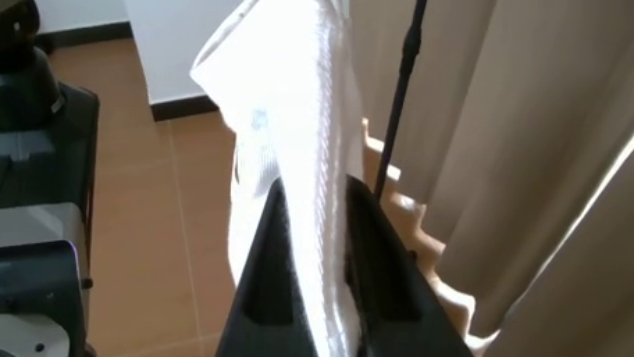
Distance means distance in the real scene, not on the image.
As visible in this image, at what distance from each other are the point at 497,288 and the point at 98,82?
2002 mm

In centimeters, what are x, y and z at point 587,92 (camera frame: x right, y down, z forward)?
(50.1, -15.8, 86.5)

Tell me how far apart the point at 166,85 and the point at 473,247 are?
4.634 ft

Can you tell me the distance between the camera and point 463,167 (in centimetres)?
128.9

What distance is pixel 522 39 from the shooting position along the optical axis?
958mm

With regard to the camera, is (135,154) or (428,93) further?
(135,154)

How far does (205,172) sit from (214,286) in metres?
0.538

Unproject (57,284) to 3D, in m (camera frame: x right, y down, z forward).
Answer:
(-0.245, 0.100, 0.398)

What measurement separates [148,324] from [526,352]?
1.086 m

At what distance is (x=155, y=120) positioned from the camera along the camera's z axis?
1.999 metres

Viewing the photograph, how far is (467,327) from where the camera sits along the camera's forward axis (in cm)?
140.5

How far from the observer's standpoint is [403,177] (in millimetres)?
1679

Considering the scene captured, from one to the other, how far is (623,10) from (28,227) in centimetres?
89.7

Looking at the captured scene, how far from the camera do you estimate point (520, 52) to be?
0.970 metres

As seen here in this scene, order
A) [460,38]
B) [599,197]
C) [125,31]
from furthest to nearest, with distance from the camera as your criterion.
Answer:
[125,31] → [460,38] → [599,197]

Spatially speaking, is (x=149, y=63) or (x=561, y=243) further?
(x=149, y=63)

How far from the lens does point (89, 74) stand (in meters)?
2.221

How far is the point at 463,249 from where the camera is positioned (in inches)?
53.10

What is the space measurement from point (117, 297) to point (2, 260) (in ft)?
3.492

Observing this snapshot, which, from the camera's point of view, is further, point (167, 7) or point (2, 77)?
point (167, 7)

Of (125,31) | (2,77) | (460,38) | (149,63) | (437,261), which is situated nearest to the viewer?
(2,77)

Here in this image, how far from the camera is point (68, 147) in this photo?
49.5 cm

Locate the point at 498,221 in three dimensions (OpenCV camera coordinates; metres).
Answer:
(0.472, 0.115, 1.190)
